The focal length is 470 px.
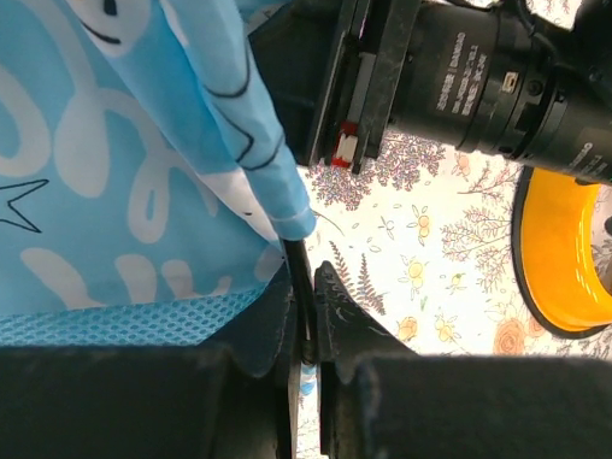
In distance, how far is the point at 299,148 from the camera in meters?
0.189

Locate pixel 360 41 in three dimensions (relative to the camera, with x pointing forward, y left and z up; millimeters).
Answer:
(172, -20, 70)

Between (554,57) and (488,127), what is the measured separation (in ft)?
0.109

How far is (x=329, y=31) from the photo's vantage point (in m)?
0.178

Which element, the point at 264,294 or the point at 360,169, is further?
the point at 360,169

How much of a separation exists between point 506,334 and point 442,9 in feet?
1.009

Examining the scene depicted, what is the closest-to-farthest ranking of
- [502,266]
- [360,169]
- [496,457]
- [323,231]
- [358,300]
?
[496,457] < [358,300] < [360,169] < [323,231] < [502,266]

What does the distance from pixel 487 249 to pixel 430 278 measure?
0.064 meters

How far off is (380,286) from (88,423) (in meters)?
0.311

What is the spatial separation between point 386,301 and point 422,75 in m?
0.196

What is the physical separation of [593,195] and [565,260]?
0.057 metres

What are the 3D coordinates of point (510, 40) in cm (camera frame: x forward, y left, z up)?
(17.3, -7.7, 7.2)

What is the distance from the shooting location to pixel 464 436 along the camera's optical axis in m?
0.033

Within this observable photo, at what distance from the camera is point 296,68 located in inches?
7.20

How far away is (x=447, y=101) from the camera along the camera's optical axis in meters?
0.181

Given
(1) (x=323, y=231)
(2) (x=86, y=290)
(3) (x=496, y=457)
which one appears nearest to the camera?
(3) (x=496, y=457)

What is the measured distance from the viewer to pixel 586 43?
5.78 inches

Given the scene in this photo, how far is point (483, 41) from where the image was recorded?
0.569ft

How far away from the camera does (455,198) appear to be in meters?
0.363

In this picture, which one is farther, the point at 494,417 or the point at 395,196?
the point at 395,196

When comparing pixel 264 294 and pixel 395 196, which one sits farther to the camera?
pixel 395 196

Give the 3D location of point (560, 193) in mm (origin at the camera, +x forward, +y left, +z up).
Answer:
(381, -210, 30)

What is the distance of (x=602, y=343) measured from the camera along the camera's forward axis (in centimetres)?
47.2
